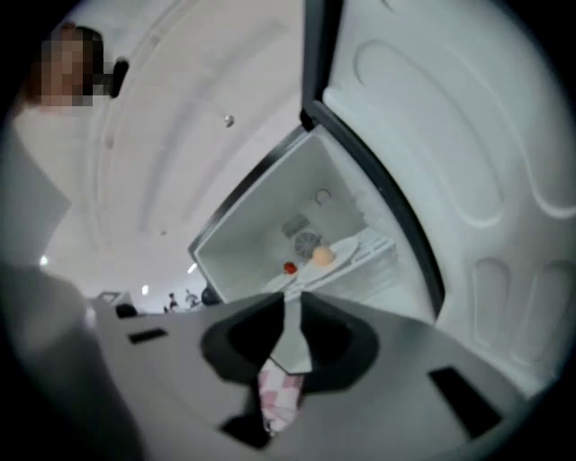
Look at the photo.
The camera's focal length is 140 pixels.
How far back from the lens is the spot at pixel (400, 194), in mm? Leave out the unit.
100

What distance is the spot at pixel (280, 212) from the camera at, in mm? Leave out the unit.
396

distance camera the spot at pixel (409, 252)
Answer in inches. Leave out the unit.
5.9

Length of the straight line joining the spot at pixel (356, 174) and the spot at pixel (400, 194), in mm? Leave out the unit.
72

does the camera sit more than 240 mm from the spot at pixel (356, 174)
no

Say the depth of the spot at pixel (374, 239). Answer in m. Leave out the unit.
0.229

